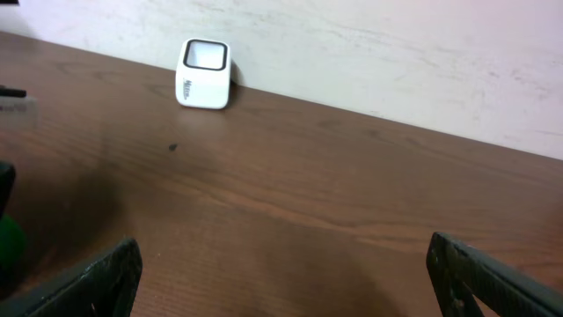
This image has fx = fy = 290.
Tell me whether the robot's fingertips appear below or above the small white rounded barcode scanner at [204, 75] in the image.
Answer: Below
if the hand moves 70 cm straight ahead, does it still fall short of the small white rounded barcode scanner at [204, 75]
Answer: Nope
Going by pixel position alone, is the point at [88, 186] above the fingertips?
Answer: Yep
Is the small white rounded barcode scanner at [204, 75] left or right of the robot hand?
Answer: left
